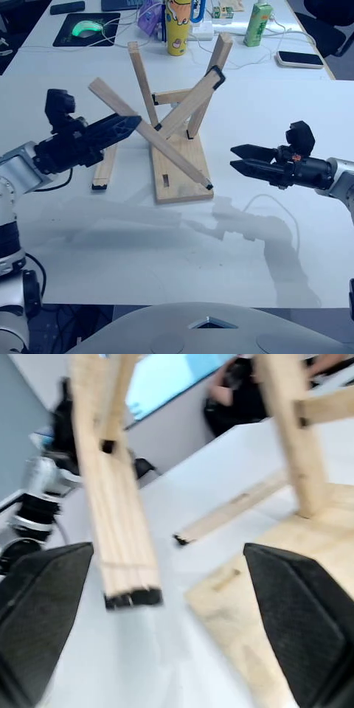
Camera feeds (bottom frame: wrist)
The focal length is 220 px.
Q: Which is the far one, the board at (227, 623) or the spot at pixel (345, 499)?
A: spot at pixel (345, 499)
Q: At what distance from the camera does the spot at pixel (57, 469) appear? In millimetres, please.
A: 323
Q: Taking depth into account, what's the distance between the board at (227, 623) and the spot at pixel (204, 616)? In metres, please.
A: 0.027
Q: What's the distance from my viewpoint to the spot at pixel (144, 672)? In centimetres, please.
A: 22.1
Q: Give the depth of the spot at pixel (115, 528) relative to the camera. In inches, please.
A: 6.5
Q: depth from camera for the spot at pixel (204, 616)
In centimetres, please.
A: 23.6
